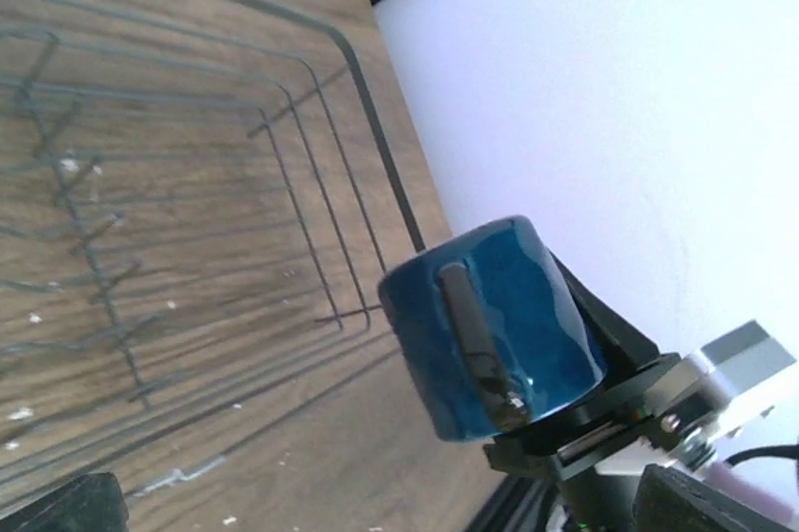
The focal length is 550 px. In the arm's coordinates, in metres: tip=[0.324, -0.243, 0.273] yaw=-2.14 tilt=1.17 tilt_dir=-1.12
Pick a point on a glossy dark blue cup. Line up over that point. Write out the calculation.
Glossy dark blue cup: at (552, 360)
Going straight down, the gripper lands: left of the picture
Error right in the picture ≈ 0.137 m
Error up in the picture ≈ 0.070 m
Picture right, in the arm's axes = (cos(yaw), sin(yaw)) = (cos(-2.14), sin(-2.14)) = (-0.539, -0.842)
Picture up, in the arm's axes = (-sin(yaw), cos(yaw)) = (0.842, -0.539)
Move = error right * picture right + error up * picture up = 0.137 * (-0.539, -0.842) + 0.070 * (0.842, -0.539) = (-0.015, -0.153) m
Target = tip + move = (0.324, -0.243) + (-0.015, -0.153) = (0.309, -0.396) m
Distance to move = sqrt((-0.015)^2 + (-0.153)^2) = 0.154 m
Already lined up (within 0.02 m)? 0.154 >= 0.02, so no
